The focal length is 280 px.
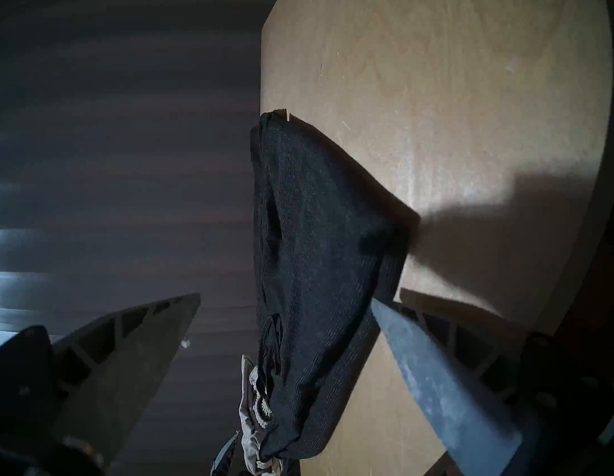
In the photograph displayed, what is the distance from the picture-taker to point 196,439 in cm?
182.7

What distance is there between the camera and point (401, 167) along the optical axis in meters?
0.117

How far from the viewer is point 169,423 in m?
1.690

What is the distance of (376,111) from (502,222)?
8.5 centimetres

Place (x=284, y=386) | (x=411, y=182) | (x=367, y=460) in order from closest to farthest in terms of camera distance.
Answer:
1. (x=411, y=182)
2. (x=367, y=460)
3. (x=284, y=386)

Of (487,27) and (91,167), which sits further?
(91,167)

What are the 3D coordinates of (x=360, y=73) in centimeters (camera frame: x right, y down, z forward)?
(3.0, -9.1, 14.3)

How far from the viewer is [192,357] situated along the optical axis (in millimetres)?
1468

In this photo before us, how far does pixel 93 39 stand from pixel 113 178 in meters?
0.528

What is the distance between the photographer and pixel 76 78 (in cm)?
77.7

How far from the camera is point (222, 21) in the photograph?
0.835 m

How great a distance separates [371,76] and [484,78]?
0.073m

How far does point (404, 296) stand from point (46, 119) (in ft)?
4.343

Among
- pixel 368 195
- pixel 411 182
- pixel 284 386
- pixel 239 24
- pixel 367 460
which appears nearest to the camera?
pixel 411 182

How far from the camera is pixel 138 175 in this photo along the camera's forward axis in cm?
100.0

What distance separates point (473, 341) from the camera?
0.235 ft

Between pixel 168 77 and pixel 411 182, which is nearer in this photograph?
pixel 411 182

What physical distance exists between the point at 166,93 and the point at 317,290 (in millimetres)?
1018

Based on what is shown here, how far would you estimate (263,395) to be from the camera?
0.537m

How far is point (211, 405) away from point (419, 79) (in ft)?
6.789

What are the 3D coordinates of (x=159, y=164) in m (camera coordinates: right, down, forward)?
(-0.579, -0.285, 1.002)

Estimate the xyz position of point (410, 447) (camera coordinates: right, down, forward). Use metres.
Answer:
(0.049, 0.097, 0.117)

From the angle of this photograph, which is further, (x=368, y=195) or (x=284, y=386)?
(x=284, y=386)
